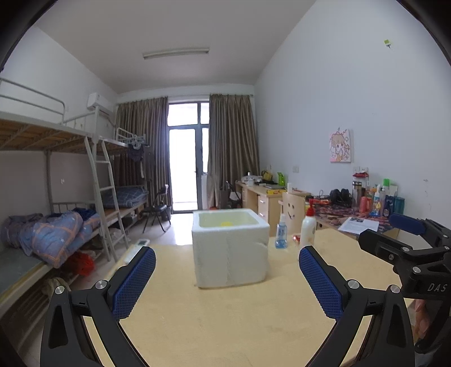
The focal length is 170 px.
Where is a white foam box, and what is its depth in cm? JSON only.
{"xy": [229, 248], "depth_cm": 37.7}
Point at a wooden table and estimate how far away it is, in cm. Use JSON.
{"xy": [225, 319], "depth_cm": 28.9}
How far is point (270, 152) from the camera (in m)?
3.12
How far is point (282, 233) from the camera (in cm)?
59.7
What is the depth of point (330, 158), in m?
1.48
